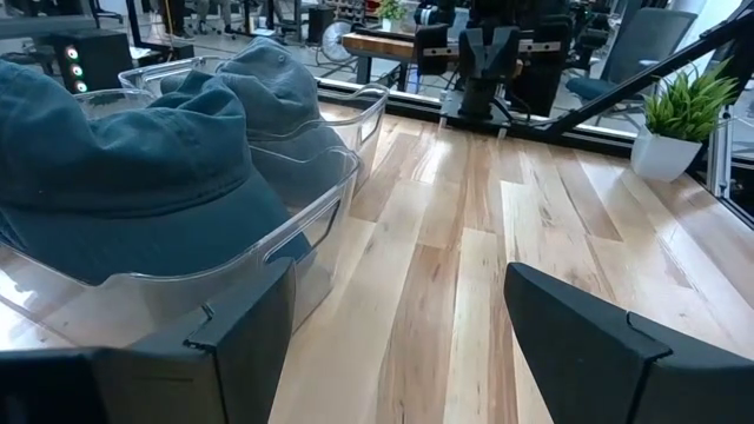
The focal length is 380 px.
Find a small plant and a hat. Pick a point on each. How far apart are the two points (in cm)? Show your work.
Small plant: pixel (685, 106), depth ≈ 53.6 cm
Hat: pixel (137, 194), depth ≈ 20.3 cm
Offset in the image plane ≈ 58.2 cm
Depth offset = 53.6 − 20.3 = 33.3 cm
Distance = √(offset in the image plane² + depth offset²) = √(58.2² + 33.3²) = 67.1 cm
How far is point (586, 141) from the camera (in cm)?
68.1
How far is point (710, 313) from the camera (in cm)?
33.6
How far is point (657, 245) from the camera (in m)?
0.427
